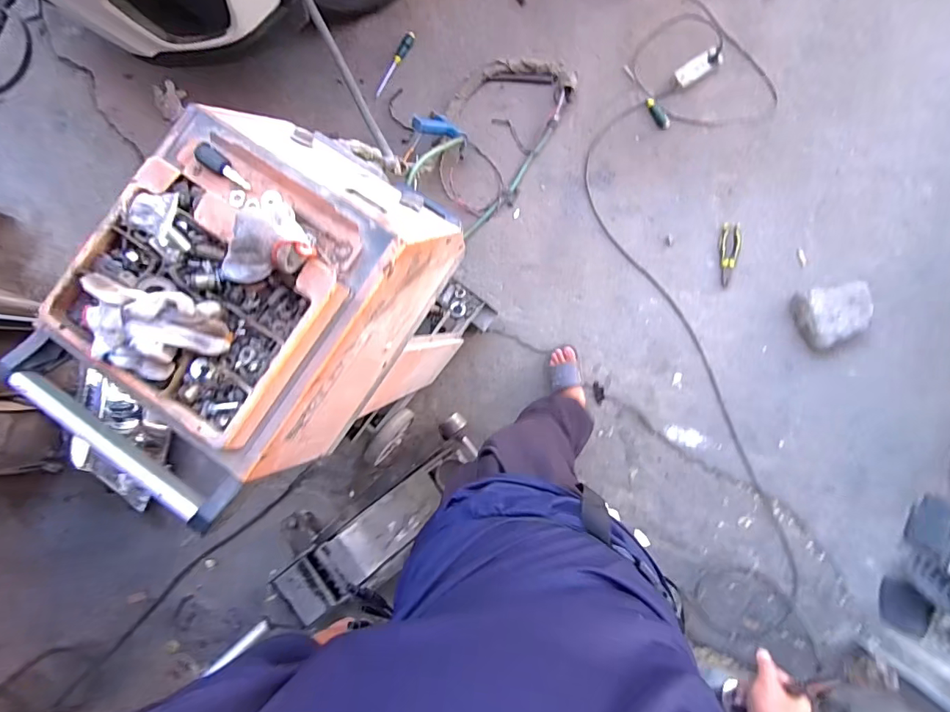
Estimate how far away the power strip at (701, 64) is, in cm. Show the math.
Edge pixels: (675, 81), (722, 52)
Physical size ≈ 17.7 cm
Apparent size = sqrt((722 - 675)^2 + (81 - 52)^2) = 55 px
Focal length ≈ 450 px
Depth = focal length * physical size / apparent size = 450 * 17.7 / 55 = 144.8 cm
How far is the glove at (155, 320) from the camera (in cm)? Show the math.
Edge pixels: (82, 316), (229, 349)
Physical size ≈ 18.5 cm
Apparent size = sqrt((229 - 82)^2 + (349 - 316)^2) = 151 px
Depth = focal length * physical size / apparent size = 450 * 18.5 / 151 = 55.1 cm
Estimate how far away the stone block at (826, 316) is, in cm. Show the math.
Edge pixels: (794, 322), (872, 298)
Physical size ≈ 24.6 cm
Apparent size = sqrt((872 - 794)^2 + (322 - 298)^2) = 82 px
Depth = focal length * physical size / apparent size = 450 * 24.6 / 82 = 135.0 cm
